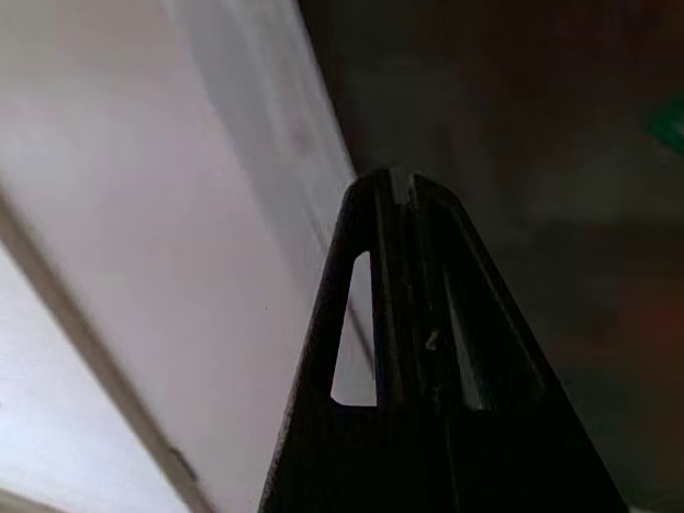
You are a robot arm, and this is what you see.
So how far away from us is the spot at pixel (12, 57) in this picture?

0.744 m

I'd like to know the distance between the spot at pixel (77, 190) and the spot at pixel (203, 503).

0.767 m

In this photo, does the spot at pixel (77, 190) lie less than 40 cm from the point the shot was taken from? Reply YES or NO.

NO

